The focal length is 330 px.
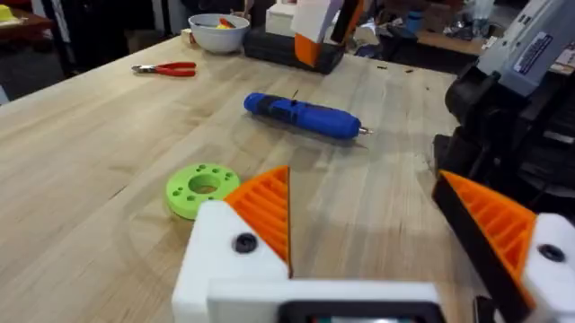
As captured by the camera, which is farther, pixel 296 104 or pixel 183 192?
pixel 296 104

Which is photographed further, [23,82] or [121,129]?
[23,82]

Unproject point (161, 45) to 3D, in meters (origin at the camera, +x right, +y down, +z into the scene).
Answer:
(-0.324, -0.314, 0.858)

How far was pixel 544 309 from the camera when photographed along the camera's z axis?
12.8 centimetres

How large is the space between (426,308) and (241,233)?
0.071 m

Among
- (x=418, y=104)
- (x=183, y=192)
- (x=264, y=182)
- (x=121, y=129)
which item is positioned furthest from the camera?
(x=418, y=104)

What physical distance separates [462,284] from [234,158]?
32.2cm

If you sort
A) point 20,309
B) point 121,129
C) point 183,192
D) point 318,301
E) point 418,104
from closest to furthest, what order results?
point 318,301 < point 20,309 < point 183,192 < point 121,129 < point 418,104

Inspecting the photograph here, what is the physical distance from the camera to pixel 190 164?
45.8cm

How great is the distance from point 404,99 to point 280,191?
627 mm

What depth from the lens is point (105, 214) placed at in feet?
1.210

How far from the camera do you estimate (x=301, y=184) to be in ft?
1.458

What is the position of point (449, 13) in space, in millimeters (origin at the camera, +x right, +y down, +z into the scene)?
(839, -770, 1666)

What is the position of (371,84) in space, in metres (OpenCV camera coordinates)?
(0.202, -0.187, 0.765)

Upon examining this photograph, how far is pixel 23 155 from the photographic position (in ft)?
1.445

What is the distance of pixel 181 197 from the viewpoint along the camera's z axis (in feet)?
1.226

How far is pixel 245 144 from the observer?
511mm

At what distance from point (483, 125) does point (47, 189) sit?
0.537m

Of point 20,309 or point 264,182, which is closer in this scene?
point 264,182

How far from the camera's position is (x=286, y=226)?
5.65 inches

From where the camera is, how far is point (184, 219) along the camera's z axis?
0.374 meters

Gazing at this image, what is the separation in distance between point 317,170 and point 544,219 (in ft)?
1.078

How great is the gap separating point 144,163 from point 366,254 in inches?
12.34
